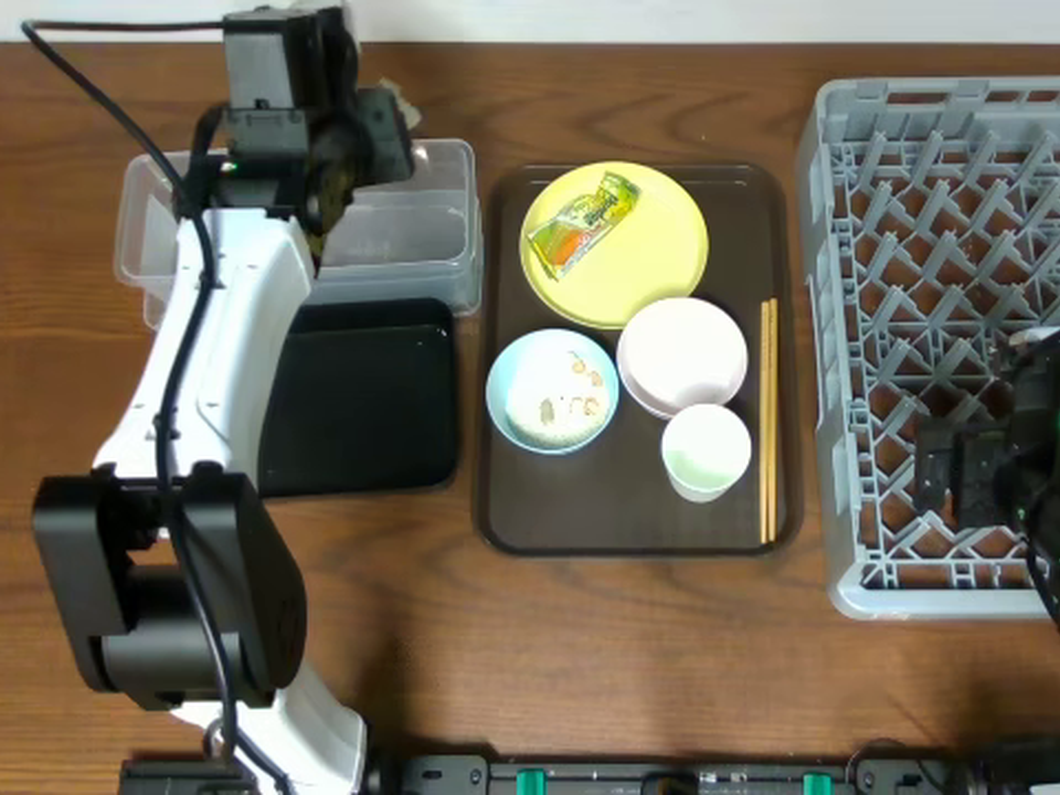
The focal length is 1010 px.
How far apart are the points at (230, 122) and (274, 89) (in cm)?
3.6
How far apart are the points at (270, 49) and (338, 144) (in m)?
0.094
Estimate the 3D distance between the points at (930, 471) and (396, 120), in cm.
44.7
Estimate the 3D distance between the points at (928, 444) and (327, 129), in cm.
45.3
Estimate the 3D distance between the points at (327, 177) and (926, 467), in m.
0.426
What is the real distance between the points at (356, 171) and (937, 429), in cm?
43.2
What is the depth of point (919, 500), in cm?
69.0
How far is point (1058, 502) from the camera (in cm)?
58.5
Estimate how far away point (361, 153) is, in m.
0.707
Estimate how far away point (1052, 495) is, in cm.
59.3
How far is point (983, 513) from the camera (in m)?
0.664
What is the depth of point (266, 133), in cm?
61.4
